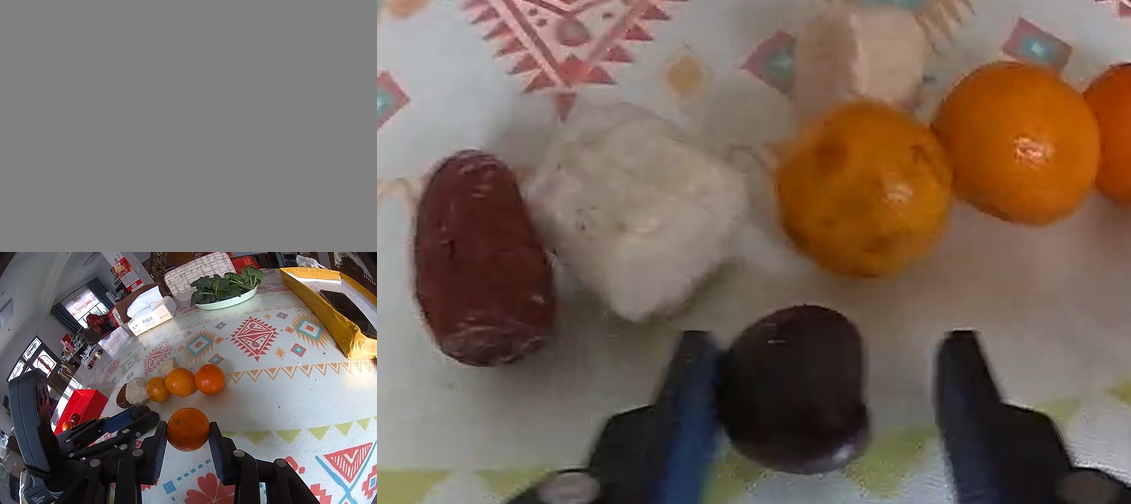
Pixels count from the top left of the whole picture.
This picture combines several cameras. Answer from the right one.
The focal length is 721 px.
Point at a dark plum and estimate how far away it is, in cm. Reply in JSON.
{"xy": [795, 388], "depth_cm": 10.9}
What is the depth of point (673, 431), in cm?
9.1
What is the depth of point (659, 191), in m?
0.119
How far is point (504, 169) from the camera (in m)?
0.131
